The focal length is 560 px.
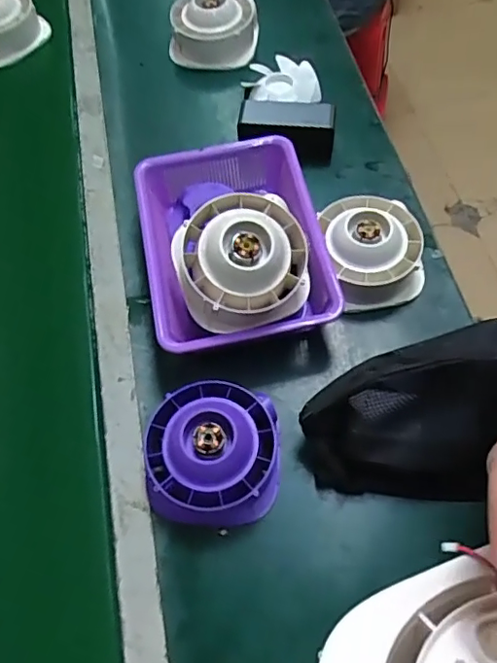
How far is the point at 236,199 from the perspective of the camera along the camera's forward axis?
0.58 metres

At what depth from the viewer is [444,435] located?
53.4 centimetres

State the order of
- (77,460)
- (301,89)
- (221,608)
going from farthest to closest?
(301,89) > (77,460) > (221,608)

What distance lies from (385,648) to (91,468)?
0.47m

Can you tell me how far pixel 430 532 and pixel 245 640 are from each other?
7.85 inches

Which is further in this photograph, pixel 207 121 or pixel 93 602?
pixel 207 121

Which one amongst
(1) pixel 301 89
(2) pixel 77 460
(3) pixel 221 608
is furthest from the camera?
(1) pixel 301 89

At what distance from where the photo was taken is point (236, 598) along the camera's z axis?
0.53m

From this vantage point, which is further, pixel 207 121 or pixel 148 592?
pixel 207 121

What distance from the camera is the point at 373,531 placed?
1.784 ft

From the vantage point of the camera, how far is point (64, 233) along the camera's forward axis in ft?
2.48

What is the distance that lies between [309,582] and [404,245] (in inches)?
14.84

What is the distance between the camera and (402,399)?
529mm

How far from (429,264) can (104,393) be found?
40.7cm

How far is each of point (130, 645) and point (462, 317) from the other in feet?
1.60

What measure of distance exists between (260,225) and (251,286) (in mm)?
63

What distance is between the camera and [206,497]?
526 millimetres

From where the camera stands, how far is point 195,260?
22.62 inches

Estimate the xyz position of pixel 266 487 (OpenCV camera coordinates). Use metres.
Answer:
(0.019, 0.158, 0.567)

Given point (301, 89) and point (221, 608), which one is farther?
point (301, 89)

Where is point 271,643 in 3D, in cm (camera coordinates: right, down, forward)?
(2.1, 28.2, 50.9)

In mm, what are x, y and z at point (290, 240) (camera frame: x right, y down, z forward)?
(43, -94, 576)

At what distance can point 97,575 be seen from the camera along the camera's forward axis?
0.58m
